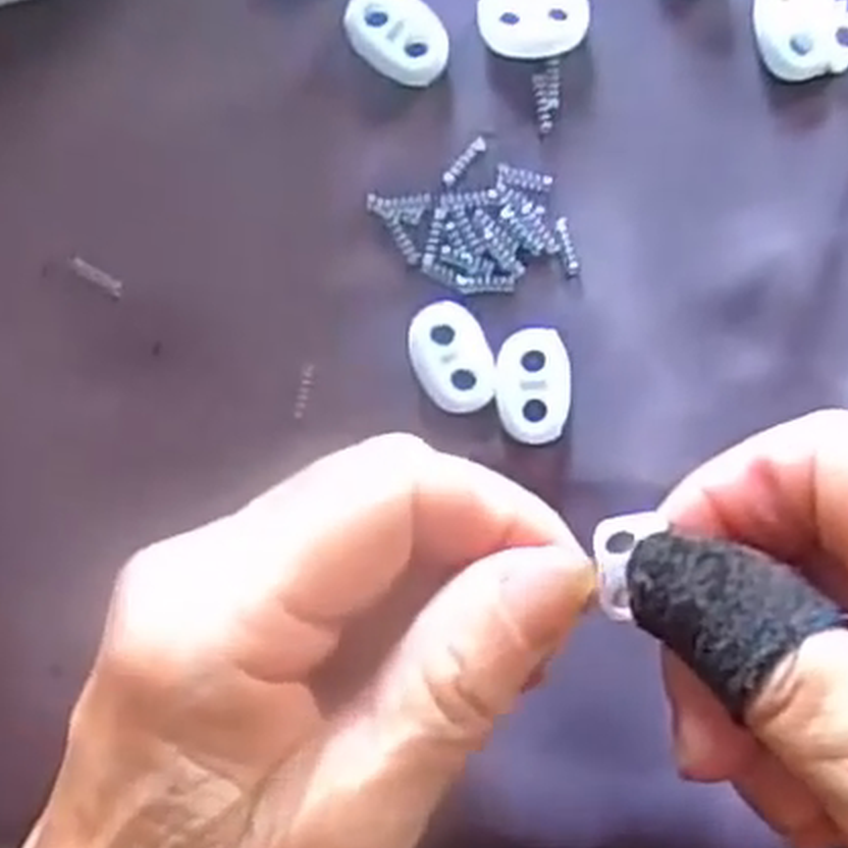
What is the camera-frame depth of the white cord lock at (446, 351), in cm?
24.5
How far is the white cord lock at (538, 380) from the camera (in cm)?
24.5
